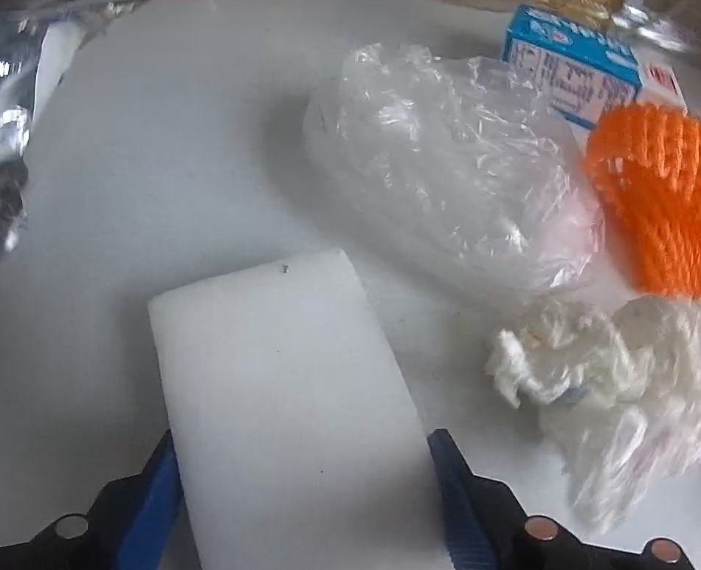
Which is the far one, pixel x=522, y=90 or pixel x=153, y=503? Pixel x=522, y=90
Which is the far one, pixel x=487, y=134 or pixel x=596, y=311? Pixel x=487, y=134
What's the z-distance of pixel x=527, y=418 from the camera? 13.0 centimeters
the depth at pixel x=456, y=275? 14.7 centimeters
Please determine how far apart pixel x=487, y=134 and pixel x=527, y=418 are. 10.0 centimeters
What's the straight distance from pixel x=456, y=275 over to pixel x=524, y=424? 5.2 centimeters
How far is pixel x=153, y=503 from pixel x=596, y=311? 12.4 centimeters
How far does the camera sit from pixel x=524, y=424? 12.9 centimeters
